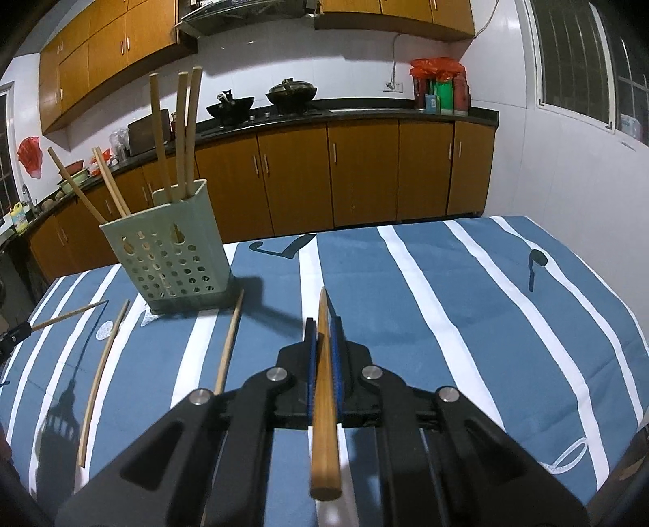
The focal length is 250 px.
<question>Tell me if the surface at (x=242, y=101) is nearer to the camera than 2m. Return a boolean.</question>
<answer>True</answer>
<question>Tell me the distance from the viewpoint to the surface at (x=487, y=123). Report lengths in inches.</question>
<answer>46.9in.</answer>
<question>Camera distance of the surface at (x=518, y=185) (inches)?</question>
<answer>45.7in.</answer>
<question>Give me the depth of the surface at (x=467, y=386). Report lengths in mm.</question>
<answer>175mm.</answer>
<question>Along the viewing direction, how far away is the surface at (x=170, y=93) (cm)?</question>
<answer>131.7cm.</answer>
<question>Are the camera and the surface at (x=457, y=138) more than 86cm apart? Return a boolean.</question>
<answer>True</answer>
